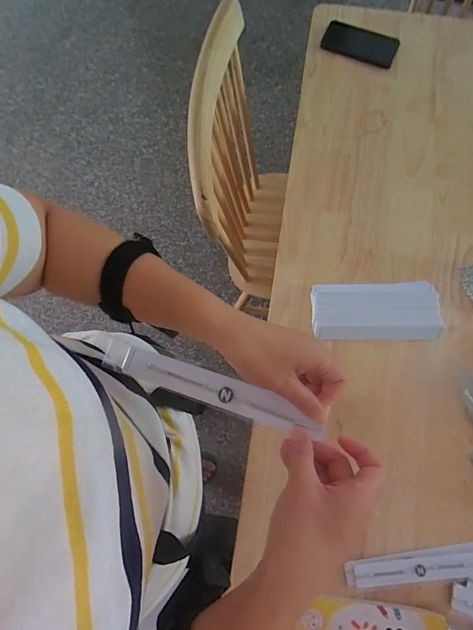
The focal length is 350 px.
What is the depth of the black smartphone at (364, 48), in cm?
71.6
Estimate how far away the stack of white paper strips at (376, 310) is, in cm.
58.3
